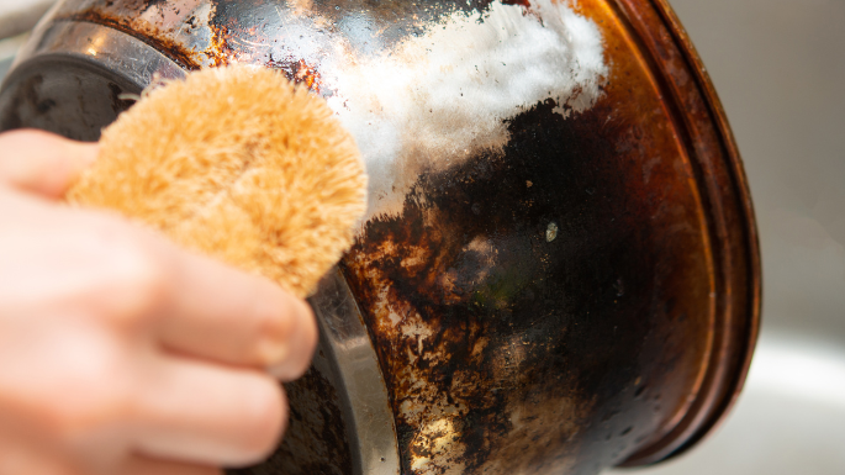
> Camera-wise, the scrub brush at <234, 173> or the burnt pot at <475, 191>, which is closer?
the scrub brush
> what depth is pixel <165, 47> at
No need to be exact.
approx. 32cm
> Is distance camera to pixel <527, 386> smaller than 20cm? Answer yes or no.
no
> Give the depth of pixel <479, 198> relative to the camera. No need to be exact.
approx. 32cm
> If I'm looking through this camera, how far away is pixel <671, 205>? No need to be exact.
approx. 35cm
